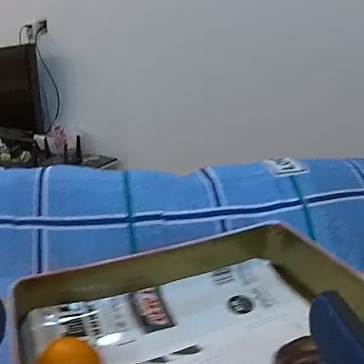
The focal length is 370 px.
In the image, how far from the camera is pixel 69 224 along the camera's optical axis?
294 mm

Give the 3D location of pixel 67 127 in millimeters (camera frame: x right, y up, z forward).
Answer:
(-552, 270, 1723)

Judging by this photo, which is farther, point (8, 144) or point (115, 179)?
point (8, 144)

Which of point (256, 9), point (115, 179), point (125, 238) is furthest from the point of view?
point (256, 9)

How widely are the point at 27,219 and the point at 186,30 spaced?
3.735 feet

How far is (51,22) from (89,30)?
0.867ft

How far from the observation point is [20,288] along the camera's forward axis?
0.200 m

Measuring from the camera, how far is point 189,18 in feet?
4.067

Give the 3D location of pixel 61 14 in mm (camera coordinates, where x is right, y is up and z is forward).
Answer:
(-551, 788, 1533)

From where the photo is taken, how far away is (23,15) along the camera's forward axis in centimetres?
166.5

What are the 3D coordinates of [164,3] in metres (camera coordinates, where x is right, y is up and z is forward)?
(-0.057, 0.667, 1.267)

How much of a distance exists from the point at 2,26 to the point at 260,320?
210.5cm

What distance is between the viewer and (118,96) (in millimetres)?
1513

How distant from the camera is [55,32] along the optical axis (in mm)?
1582

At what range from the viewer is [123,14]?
1.373m

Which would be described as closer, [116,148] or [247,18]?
[247,18]

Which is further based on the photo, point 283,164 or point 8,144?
point 8,144

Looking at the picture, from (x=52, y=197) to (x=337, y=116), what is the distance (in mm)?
1013

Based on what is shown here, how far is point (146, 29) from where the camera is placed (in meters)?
1.340

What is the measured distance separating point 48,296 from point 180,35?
4.029 feet

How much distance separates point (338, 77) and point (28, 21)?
1490mm

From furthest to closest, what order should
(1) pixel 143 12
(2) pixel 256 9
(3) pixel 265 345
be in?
(1) pixel 143 12, (2) pixel 256 9, (3) pixel 265 345

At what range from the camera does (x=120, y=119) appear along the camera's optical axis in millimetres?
1544
